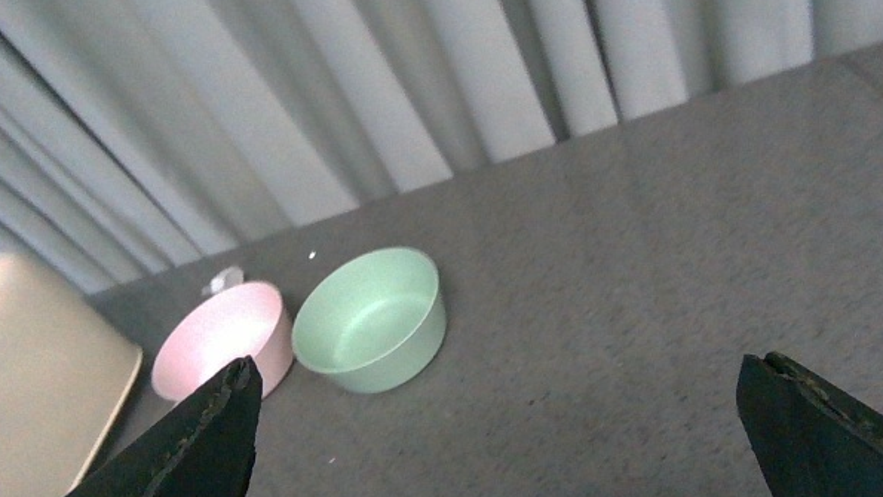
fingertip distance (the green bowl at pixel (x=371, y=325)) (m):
0.39
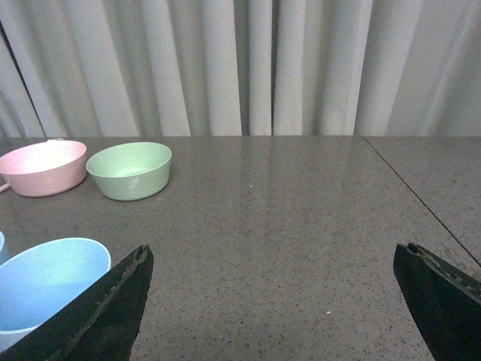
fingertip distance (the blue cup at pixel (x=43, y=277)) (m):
0.20
